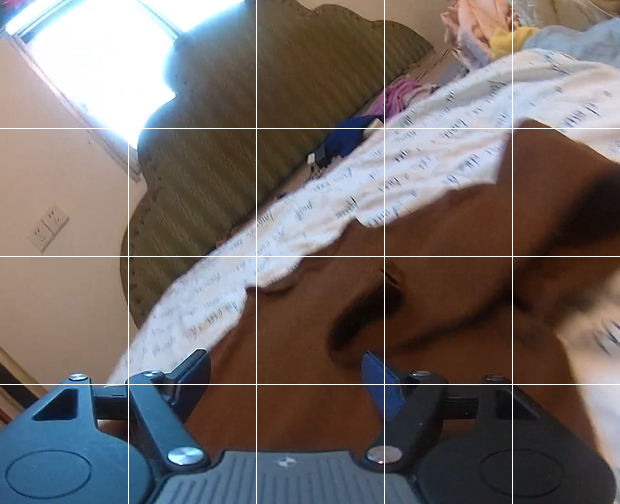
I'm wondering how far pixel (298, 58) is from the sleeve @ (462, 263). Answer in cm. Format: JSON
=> {"value_cm": 143.9}
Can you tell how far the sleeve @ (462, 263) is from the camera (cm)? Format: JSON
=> {"value_cm": 19.6}
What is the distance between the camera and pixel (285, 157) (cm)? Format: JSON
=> {"value_cm": 130.4}
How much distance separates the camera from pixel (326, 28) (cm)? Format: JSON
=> {"value_cm": 140.4}
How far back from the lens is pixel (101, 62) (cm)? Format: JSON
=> {"value_cm": 105.0}
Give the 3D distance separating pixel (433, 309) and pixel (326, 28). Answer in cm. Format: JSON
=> {"value_cm": 166.1}
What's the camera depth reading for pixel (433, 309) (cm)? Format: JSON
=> {"value_cm": 19.1}
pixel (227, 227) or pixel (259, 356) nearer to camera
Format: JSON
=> {"value": "pixel (259, 356)"}
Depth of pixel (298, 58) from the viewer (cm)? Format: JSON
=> {"value_cm": 133.3}
